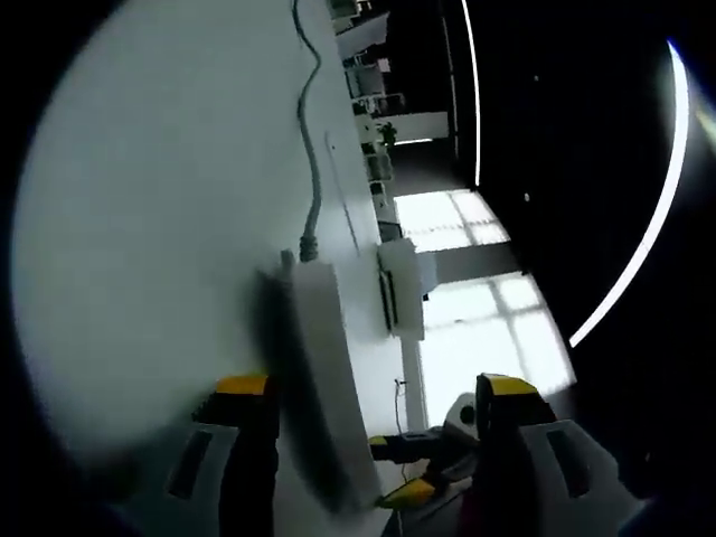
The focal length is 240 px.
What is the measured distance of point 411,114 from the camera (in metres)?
4.499

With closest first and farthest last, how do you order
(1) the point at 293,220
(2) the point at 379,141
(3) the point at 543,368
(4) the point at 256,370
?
(4) the point at 256,370 → (1) the point at 293,220 → (3) the point at 543,368 → (2) the point at 379,141

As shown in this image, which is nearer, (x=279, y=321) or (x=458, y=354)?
(x=279, y=321)

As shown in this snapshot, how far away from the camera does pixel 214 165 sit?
0.089 metres

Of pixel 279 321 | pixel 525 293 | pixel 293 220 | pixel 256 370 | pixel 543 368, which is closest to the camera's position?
pixel 256 370

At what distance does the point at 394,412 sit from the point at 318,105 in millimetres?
901

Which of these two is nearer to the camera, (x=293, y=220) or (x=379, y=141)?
(x=293, y=220)

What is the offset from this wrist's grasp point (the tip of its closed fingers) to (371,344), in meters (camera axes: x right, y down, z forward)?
(-0.002, 0.114, 0.366)

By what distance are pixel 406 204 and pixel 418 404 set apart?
343.8 centimetres

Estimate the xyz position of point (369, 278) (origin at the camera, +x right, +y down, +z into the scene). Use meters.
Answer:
(-0.011, 0.026, 0.614)

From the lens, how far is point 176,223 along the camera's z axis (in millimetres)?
66

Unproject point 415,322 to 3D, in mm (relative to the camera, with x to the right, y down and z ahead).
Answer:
(171, 225, 940)

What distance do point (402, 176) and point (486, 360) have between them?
4.291 metres

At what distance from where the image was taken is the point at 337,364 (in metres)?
0.122

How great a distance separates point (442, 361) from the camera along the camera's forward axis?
2.290m

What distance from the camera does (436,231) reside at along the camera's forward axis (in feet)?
12.057

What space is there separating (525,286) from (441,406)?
1.899 meters

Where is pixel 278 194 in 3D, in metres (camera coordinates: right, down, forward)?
(-0.072, -0.055, 0.161)

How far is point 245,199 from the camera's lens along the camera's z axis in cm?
11.7

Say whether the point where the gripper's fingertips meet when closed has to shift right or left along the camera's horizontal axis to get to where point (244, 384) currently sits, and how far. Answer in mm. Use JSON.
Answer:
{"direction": "left", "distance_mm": 51}

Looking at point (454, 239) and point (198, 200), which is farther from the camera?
point (454, 239)

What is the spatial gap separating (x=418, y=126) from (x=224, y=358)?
5.835 meters

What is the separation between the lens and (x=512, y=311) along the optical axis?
2.497 meters

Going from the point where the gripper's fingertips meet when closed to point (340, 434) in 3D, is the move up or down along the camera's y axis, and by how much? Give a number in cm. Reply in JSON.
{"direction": "down", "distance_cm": 5.4}

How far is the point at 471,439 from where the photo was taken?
0.610 ft

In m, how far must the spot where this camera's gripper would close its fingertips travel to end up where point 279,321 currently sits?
0.063

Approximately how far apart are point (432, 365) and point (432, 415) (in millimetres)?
552
